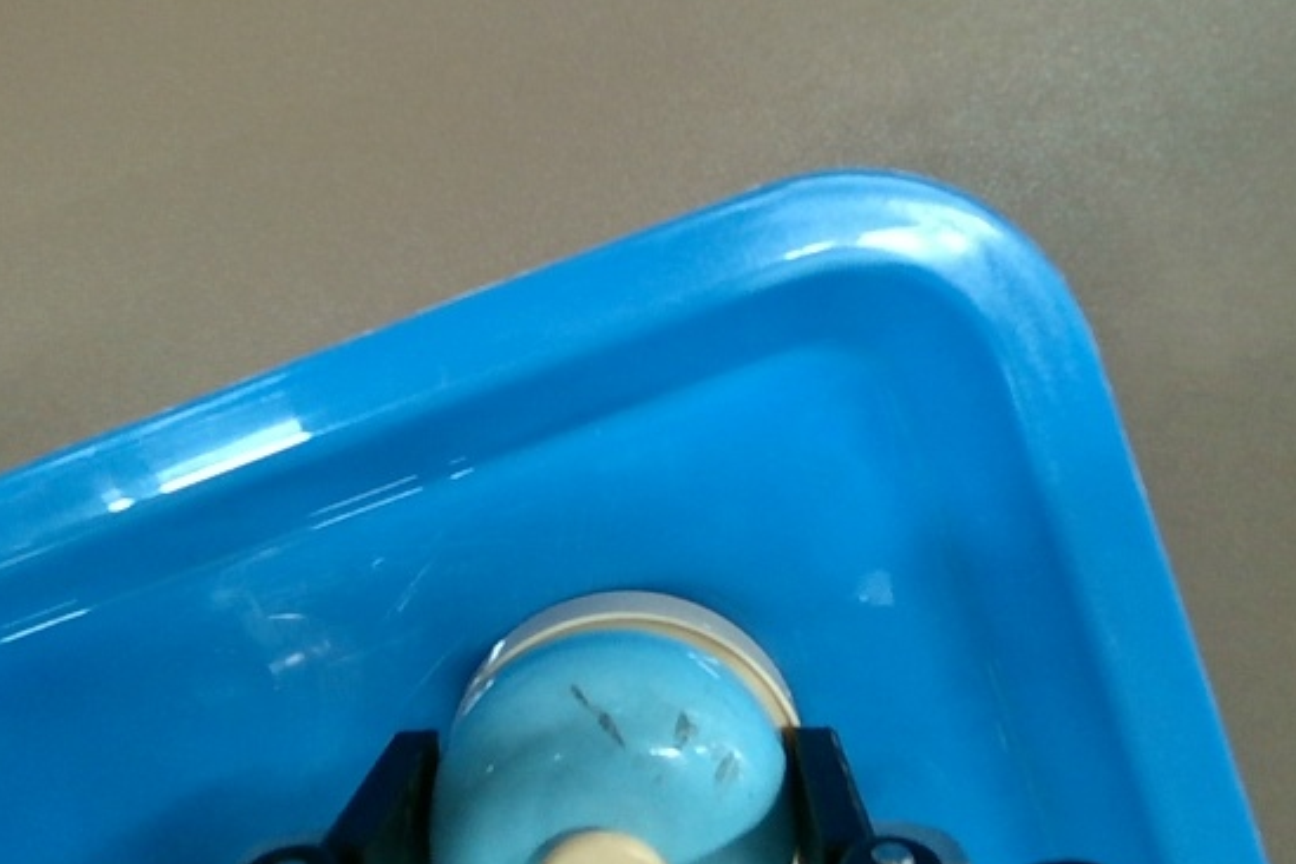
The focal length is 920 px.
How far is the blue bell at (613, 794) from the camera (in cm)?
13.8
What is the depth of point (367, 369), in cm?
13.2
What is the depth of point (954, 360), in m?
0.14
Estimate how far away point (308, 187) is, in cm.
16.4
